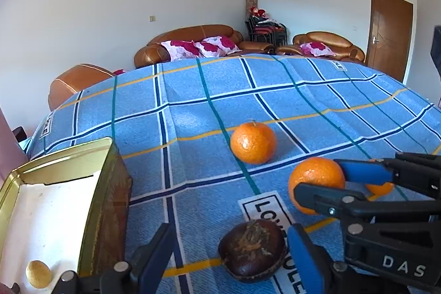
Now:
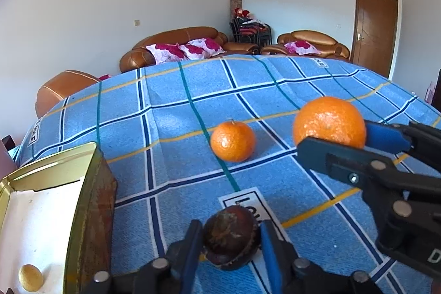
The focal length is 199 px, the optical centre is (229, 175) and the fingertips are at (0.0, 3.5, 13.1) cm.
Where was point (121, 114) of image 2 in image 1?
[137, 110]
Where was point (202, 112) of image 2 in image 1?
[221, 111]
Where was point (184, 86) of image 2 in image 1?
[202, 84]
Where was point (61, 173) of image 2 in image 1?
[74, 168]
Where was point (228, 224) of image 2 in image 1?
[259, 238]
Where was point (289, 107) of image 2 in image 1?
[308, 110]
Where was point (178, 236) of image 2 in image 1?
[196, 238]
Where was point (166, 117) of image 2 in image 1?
[184, 114]
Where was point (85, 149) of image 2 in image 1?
[100, 144]
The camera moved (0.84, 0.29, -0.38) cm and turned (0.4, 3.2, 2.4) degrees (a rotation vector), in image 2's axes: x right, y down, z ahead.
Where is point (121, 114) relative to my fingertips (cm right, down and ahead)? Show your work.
Same point in image 1: (137, 110)
Lens distortion: too large to triangulate
Depth ≈ 26.7 cm
Right of the camera ≈ -16.9 cm
Down from the camera ≈ -9.4 cm
Offset = (right, down, depth) - fingertips = (-16.9, -9.4, 26.7) - (0.0, 3.5, 13.1) = (-16.9, -12.9, 13.6) cm
Between the fingers? no
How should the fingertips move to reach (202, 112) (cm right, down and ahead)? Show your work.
Same point in image 1: (221, 111)
Lens distortion: small
Corrected for the turn = (221, 111) rotated by (-0.4, -3.2, -2.4) degrees = (207, 113)
Shift in x = 207 - 202 = 5 px, too small to triangulate
Depth ≈ 27.7 cm
Right of the camera ≈ -3.9 cm
Down from the camera ≈ -9.2 cm
Offset = (right, down, depth) - fingertips = (-3.9, -9.2, 27.7) - (0.0, 3.5, 13.1) = (-3.9, -12.7, 14.6) cm
Between the fingers? no
